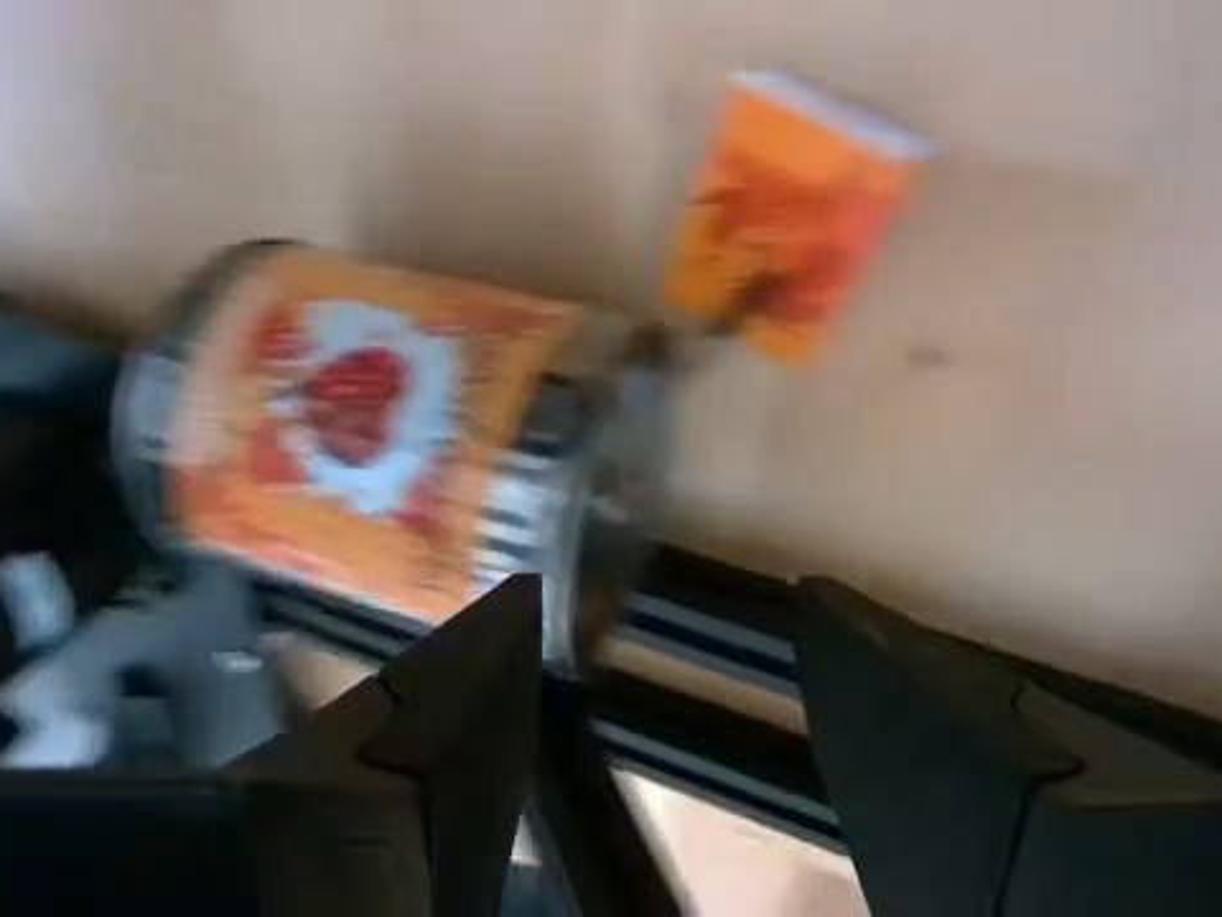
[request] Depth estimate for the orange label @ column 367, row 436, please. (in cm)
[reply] 14.5cm
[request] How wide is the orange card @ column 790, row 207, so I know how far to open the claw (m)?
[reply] 0.038m
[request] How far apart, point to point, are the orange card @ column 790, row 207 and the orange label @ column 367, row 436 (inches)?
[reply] 3.6in
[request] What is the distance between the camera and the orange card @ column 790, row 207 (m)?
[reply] 0.162m
